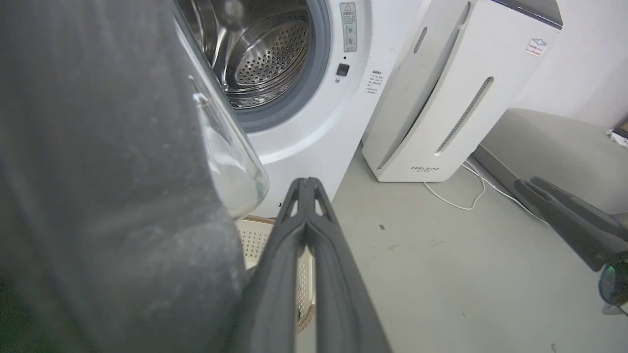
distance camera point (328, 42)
42.0 centimetres

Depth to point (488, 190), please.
114.8 centimetres

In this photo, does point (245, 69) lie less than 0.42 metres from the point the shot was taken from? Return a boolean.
false

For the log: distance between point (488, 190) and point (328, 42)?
116.2 centimetres

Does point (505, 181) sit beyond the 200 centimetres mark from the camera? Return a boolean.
false

